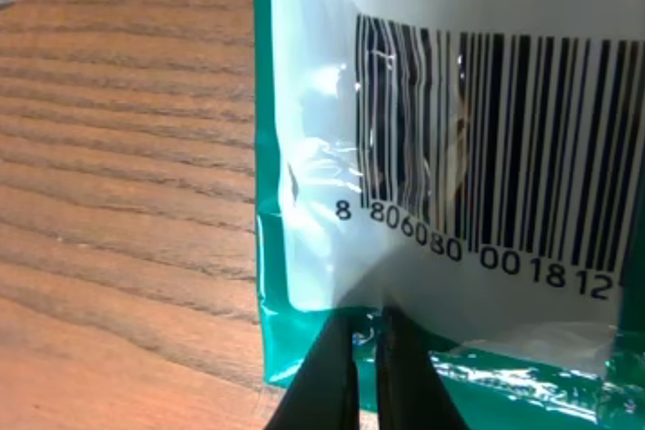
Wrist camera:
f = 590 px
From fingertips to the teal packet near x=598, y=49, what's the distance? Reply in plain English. Around 0.061 m to the teal packet near x=598, y=49.
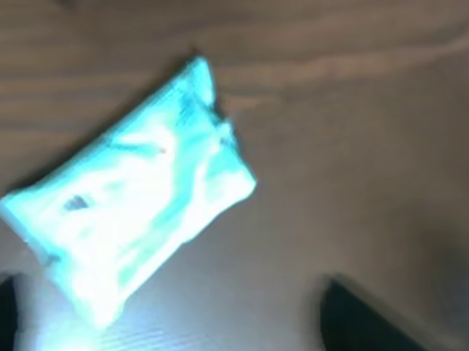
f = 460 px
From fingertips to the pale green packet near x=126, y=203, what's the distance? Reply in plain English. Around 0.148 m to the pale green packet near x=126, y=203.
